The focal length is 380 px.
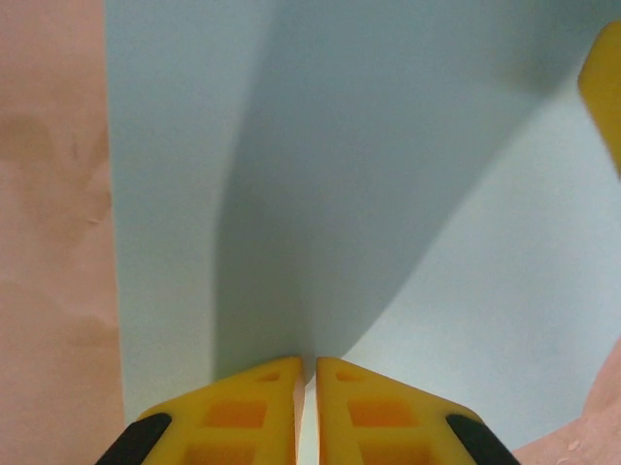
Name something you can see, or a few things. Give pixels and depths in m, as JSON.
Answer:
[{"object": "paper", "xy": [388, 194], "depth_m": 0.091}]

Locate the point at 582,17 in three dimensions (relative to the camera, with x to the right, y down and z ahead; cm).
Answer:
(7.8, -6.1, 10.6)

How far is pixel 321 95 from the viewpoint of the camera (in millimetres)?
77

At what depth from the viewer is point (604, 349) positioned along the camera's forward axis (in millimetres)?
175

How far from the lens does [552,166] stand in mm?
119

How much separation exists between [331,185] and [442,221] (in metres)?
0.037

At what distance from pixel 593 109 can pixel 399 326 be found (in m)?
0.070

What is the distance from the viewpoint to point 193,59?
0.211 ft

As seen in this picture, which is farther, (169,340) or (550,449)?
(550,449)

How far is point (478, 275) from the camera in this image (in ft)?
0.381

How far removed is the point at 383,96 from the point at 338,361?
6.0 centimetres

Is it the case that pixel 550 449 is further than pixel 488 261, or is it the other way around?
pixel 550 449

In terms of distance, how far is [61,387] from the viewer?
0.226 feet

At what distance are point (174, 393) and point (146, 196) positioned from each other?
0.042 metres

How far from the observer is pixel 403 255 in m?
0.099

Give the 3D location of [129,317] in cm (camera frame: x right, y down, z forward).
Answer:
(-3.3, 1.5, 7.1)

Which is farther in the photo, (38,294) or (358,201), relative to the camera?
(358,201)

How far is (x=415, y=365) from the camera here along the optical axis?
0.114 m
